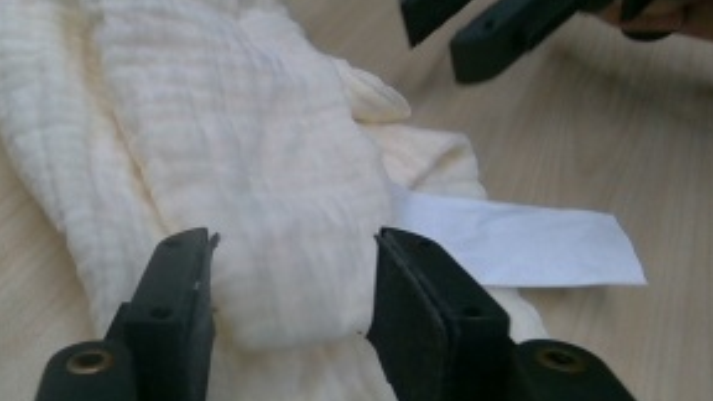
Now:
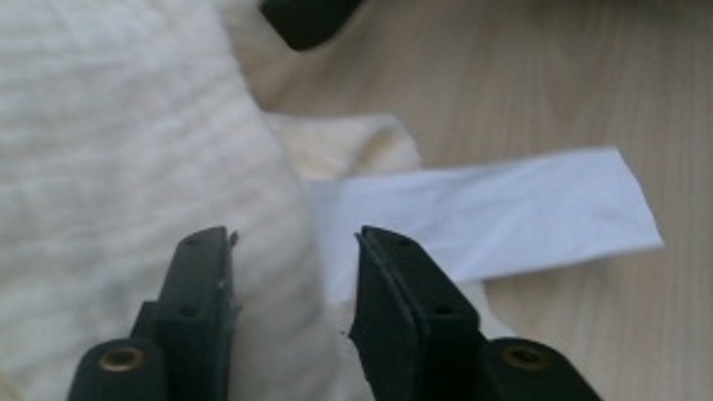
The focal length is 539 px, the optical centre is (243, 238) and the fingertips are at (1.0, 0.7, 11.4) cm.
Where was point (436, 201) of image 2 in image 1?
[479, 223]
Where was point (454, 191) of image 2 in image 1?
[493, 218]
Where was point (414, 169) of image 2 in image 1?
[471, 186]
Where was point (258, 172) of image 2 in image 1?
[361, 161]
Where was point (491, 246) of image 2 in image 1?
[516, 263]
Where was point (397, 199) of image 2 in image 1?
[449, 214]
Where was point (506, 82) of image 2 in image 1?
[542, 141]
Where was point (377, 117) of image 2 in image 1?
[455, 135]
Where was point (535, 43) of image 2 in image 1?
[568, 114]
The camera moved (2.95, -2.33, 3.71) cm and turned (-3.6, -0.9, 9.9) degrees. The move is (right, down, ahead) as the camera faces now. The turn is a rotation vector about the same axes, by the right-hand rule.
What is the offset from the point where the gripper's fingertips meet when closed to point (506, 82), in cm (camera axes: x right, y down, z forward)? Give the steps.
In image 1: (542, 141)
Lens distortion: small
Corrected for the turn = (542, 141) rotated by (3.6, 0.9, -9.9) degrees = (533, 52)
Disparity in y = 52 - 82 = -30 px
Pixels from centre = 52 - 238 = -186 px
Depth = (focal length · move down - pixels from centre · move ahead) / disparity = (539 · (-2.33) - (-186) · 3.71) / (-30) = (-1255.87 - (-690.06)) / (-30) = -565.81 / (-30) = 18.9 cm
Right of the camera = (x - centre x) · depth / focal length = (506 - 243) · 18.9 / 539 = 9.2 cm
Down from the camera = (y - centre y) · depth / focal length = (82 - 238) · 18.9 / 539 = -5.5 cm
From the fingertips = (right, down, depth) - fingertips = (9.2, -5.5, 18.9) - (1.0, 0.7, 11.4) = (8.2, -6.2, 7.5) cm
Between the fingers? no
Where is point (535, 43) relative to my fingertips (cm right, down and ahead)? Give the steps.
In image 1: (568, 114)
Lens distortion: small
Corrected for the turn = (568, 114) rotated by (3.6, 0.9, -9.9) degrees = (556, 20)
Disparity in y = 20 - 43 = -23 px
Pixels from centre = 20 - 238 = -218 px
Depth = (focal length · move down - pixels from centre · move ahead) / disparity = (539 · (-2.33) - (-218) · 3.71) / (-23) = (-1255.87 - (-808.78)) / (-23) = -447.09 / (-23) = 19.4 cm
Right of the camera ≈ 10.7 cm
Down from the camera ≈ -7.1 cm
From the fingertips = (right, down, depth) - fingertips = (10.7, -7.1, 19.4) - (1.0, 0.7, 11.4) = (9.7, -7.8, 8.0) cm
Between the fingers? no
